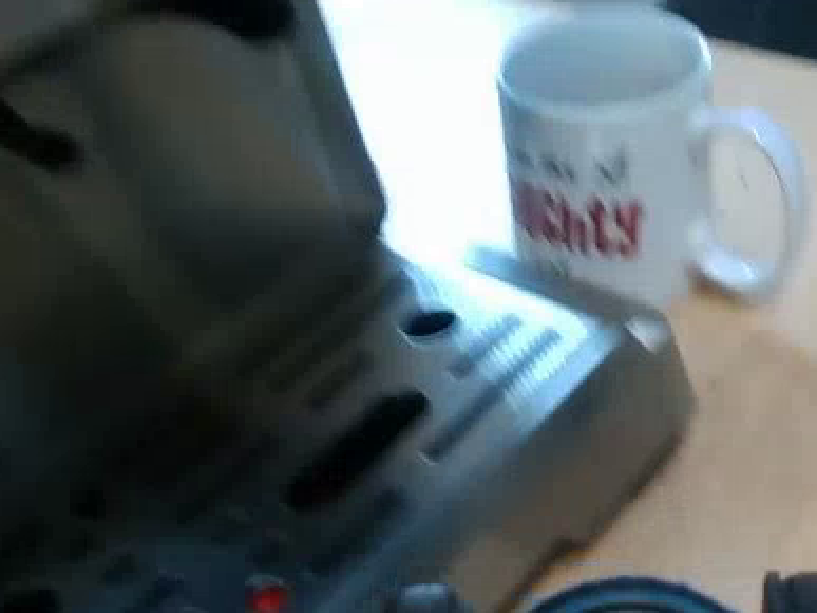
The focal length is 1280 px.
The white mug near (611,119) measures 10.5 cm across.
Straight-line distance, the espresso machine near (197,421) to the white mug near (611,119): 17.2 cm.
